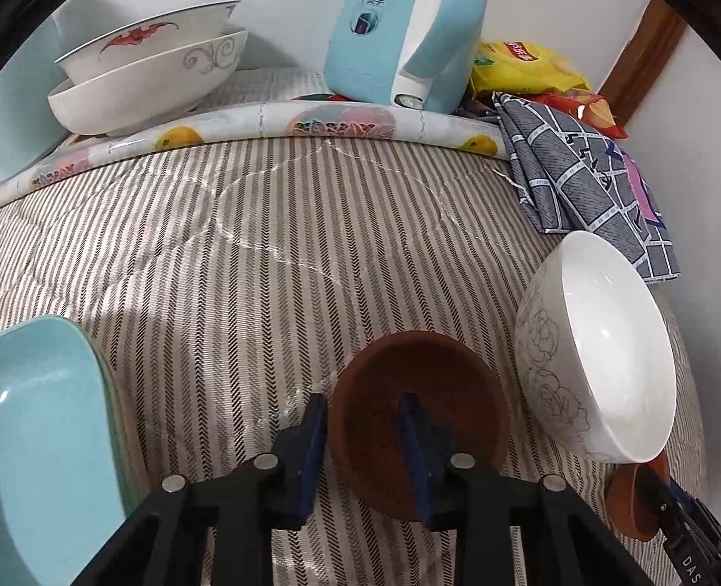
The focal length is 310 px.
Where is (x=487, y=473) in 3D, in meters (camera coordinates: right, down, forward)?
(0.034, 0.047, 0.066)

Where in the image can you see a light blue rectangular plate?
(31, 443)

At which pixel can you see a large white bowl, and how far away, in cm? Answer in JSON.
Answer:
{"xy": [604, 348], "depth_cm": 14.7}

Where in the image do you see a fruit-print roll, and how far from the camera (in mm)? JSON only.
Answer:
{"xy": [268, 126], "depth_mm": 193}

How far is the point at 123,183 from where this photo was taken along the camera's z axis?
0.16 metres

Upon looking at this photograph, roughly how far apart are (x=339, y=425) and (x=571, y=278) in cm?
14.2

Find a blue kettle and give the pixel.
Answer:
(403, 36)

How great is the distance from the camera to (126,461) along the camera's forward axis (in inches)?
2.53

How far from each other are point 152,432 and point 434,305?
5.97 inches

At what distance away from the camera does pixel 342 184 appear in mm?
193

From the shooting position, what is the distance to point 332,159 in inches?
8.07

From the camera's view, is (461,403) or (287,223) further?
(287,223)

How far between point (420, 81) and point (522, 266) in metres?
0.17

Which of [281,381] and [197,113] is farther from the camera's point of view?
[197,113]

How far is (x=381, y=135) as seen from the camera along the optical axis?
0.723 feet

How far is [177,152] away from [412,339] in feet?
0.70

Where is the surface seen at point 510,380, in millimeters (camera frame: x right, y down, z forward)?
(81, 45, 147)

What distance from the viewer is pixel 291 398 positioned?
4.86 inches

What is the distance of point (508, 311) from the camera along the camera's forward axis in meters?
0.17

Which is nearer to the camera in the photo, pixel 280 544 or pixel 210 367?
pixel 280 544

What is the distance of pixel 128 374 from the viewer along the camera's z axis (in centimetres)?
11.0
